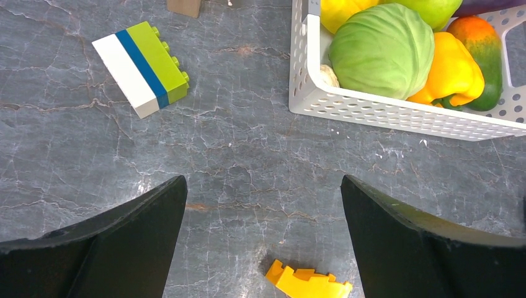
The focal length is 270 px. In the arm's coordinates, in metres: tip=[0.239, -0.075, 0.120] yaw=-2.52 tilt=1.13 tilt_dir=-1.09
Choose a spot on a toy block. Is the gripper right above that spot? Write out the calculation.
Toy block: at (128, 77)
Going straight down, the gripper lands at: (229, 195)
Gap right in the picture ≈ -0.090 m
Gap up in the picture ≈ 0.090 m
Picture right, in the arm's axes = (cos(yaw), sin(yaw)) = (cos(-2.52), sin(-2.52)) = (-0.813, -0.582)
Picture up, in the arm's axes = (-sin(yaw), cos(yaw)) = (0.582, -0.813)
Move = gap right · picture right + gap up · picture up = -0.090 · (-0.813, -0.582) + 0.090 · (0.582, -0.813) = (0.126, -0.021) m
New position = tip + move = (0.239, -0.075) + (0.126, -0.021) = (0.365, -0.096) m
Distance to move = √(0.126² + (-0.021)²) = 0.128 m
Lined up (within 0.02 m)? 0.128 ≥ 0.02, so no
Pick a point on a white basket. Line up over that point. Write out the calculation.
White basket: at (322, 100)
Going straight down, the gripper lands at: (229, 195)
Gap right in the picture ≈ 0.070 m
Gap up in the picture ≈ 0.080 m
Picture right, in the arm's axes = (cos(yaw), sin(yaw)) = (cos(-2.52), sin(-2.52)) = (-0.813, -0.582)
Picture up, in the arm's axes = (-sin(yaw), cos(yaw)) = (0.582, -0.813)
Move = gap right · picture right + gap up · picture up = 0.070 · (-0.813, -0.582) + 0.080 · (0.582, -0.813) = (-0.010, -0.106) m
New position = tip + move = (0.239, -0.075) + (-0.010, -0.106) = (0.229, -0.181) m
Distance to move = √((-0.010)² + (-0.106)²) = 0.106 m
Lined up before moving (within 0.02 m)? 0.106 ≥ 0.02, so no
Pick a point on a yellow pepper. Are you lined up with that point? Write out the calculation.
Yellow pepper: at (455, 79)
Going straight down, the gripper lands at: (229, 195)
Gap right in the picture ≈ 0.210 m
Gap up in the picture ≈ 0.113 m
Picture right, in the arm's axes = (cos(yaw), sin(yaw)) = (cos(-2.52), sin(-2.52)) = (-0.813, -0.582)
Picture up, in the arm's axes = (-sin(yaw), cos(yaw)) = (0.582, -0.813)
Move = gap right · picture right + gap up · picture up = 0.210 · (-0.813, -0.582) + 0.113 · (0.582, -0.813) = (-0.105, -0.214) m
New position = tip + move = (0.239, -0.075) + (-0.105, -0.214) = (0.134, -0.289) m
Distance to move = √((-0.105)² + (-0.214)²) = 0.238 m
Lined up (within 0.02 m)? 0.238 ≥ 0.02, so no
